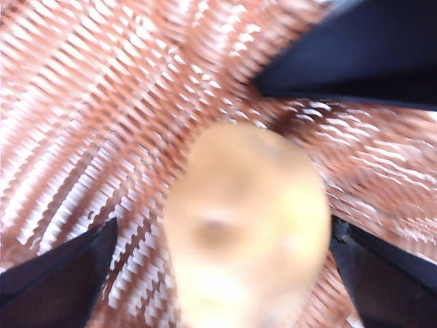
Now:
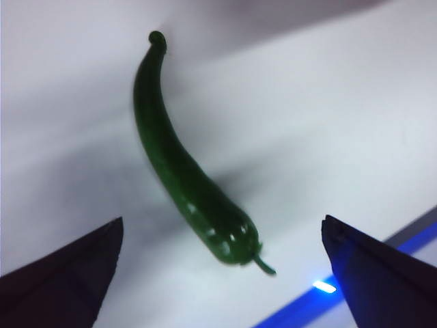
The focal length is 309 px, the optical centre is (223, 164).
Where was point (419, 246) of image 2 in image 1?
out of view
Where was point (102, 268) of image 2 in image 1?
on the gripper
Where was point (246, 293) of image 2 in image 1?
out of view
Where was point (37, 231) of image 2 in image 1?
out of view
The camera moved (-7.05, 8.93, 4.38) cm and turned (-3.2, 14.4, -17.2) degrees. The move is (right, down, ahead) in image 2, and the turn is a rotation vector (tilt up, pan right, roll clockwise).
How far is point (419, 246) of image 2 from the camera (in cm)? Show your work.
Same point in image 1: out of view, so can't triangulate
Estimated depth ≈ 25.4 cm
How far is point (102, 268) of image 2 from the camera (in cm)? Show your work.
Same point in image 1: it moves with the camera, so can't triangulate
Estimated depth ≈ 10.0 cm
